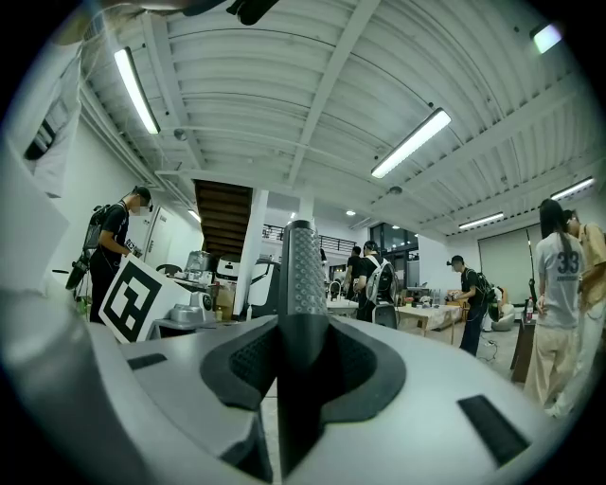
From the camera, how far is pixel (318, 164)? Tell me briefly.
Maybe 2.17 m.
I'd like to know which is nearer the camera: pixel (414, 177) or pixel (257, 221). Answer in a sentence.
I'd say pixel (414, 177).
Along the viewing direction, how far away is pixel (252, 268)? Answer in a sentence.
The camera is 2.95 m from pixel (252, 268).
Quick one: depth of pixel (290, 191)? Tell me briefly.
Roughly 2.65 m.
